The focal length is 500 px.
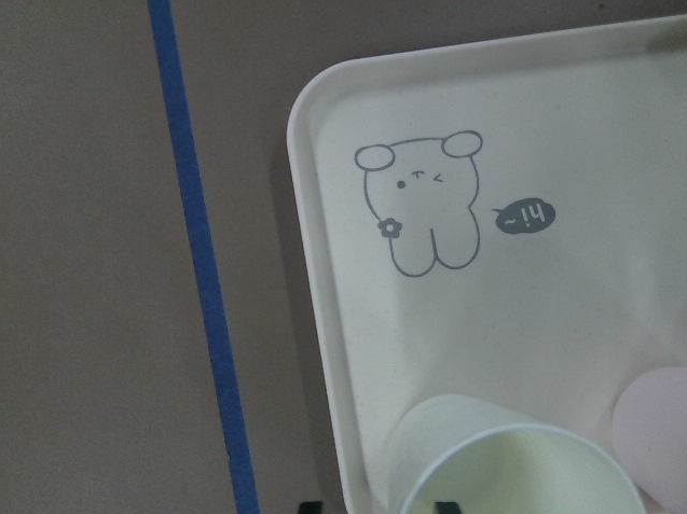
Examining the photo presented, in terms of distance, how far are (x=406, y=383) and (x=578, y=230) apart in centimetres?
10.9

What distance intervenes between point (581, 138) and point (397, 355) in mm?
135

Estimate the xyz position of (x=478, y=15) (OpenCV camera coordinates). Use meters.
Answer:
(0.064, -0.115, 0.240)

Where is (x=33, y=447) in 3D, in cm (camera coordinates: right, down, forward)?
(-13.8, 8.5, 22.3)

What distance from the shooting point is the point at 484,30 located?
0.787ft

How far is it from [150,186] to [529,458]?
0.699 feet

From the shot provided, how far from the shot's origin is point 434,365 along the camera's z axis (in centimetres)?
23.0

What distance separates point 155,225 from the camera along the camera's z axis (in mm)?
229

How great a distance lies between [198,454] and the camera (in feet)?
0.740

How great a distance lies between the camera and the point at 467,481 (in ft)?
0.746

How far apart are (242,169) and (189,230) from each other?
37mm

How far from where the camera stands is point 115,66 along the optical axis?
9.10 inches

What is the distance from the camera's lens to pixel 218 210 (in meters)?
0.230

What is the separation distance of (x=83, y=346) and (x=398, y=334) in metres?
0.142

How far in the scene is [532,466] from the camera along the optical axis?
228mm

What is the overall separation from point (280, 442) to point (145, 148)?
0.148 m

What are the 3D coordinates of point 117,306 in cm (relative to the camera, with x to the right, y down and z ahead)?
(-10.2, 2.2, 22.7)

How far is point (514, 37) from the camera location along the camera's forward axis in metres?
0.240
